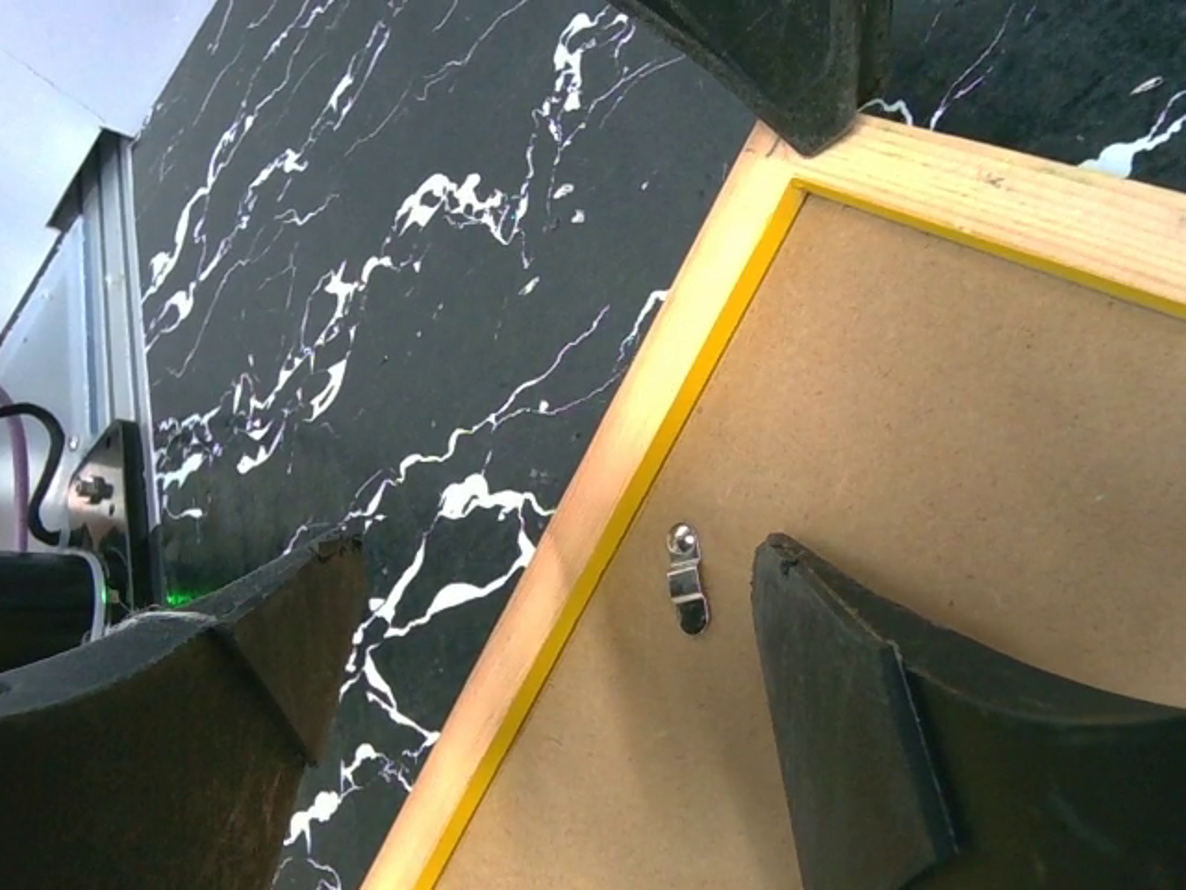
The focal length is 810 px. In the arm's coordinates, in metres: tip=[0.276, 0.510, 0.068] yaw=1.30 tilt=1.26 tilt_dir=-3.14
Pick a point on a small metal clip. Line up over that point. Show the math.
Small metal clip: pixel (686, 594)
Where the gripper would land: (658, 567)
Gap right in the image ≈ 0.007 m
Gap up in the image ≈ -0.006 m
Image right, in the arm's axes = (cos(yaw), sin(yaw)) = (cos(1.30), sin(1.30)) = (0.267, 0.964)
Image up, in the arm's axes = (-sin(yaw), cos(yaw)) = (-0.964, 0.267)
Move = gap right × image right + gap up × image up = 0.007 × (0.267, 0.964) + (-0.006) × (-0.964, 0.267) = (0.008, 0.005) m
Goal = tip + move = (0.276, 0.510) + (0.008, 0.005) = (0.284, 0.515) m
Distance to move = √(0.008² + 0.005²) = 0.009 m
Lined up before moving (within 0.02 m)? 0.009 < 0.02, so yes
